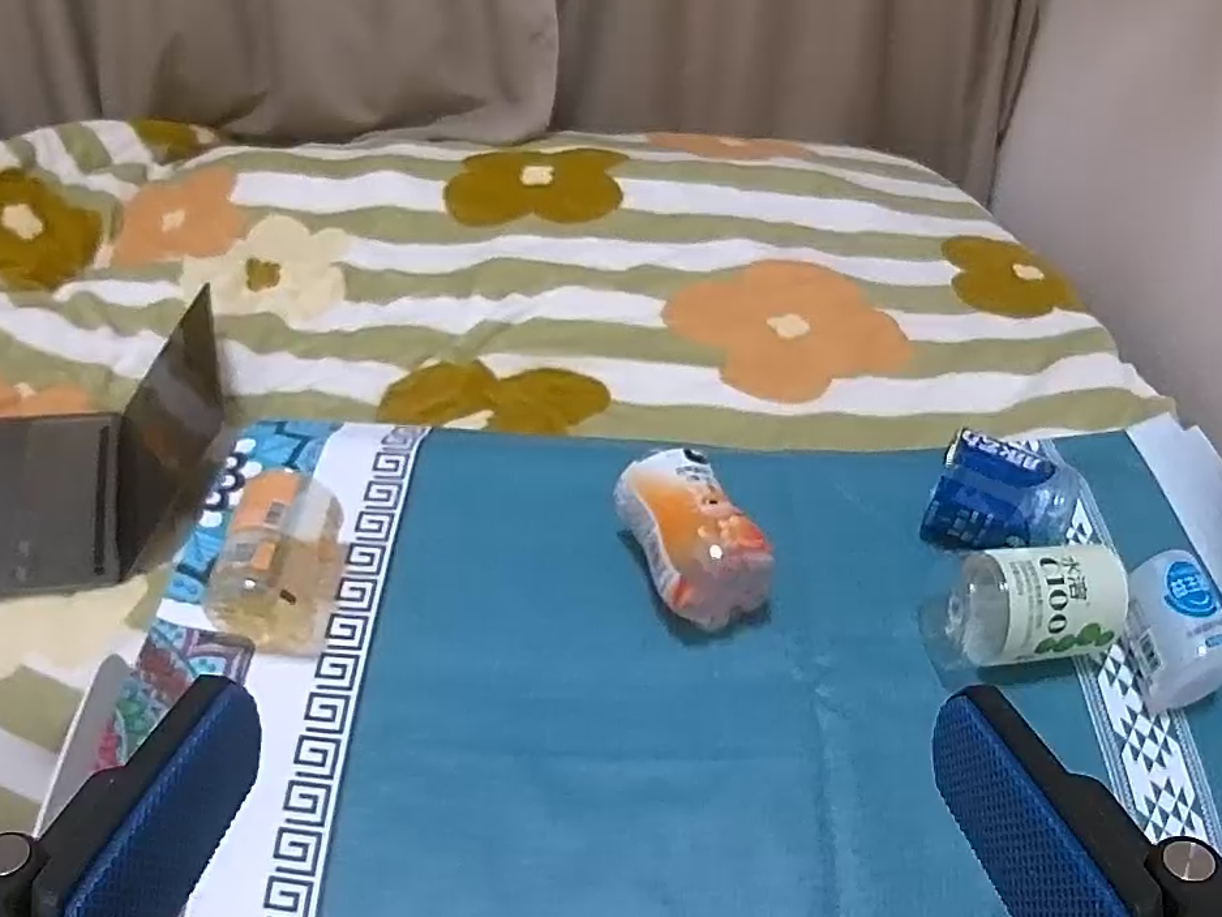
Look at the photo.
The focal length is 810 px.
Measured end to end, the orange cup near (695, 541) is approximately 97 mm.
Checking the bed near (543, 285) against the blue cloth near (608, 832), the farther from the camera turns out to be the bed.
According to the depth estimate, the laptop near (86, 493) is 713 mm from the camera.
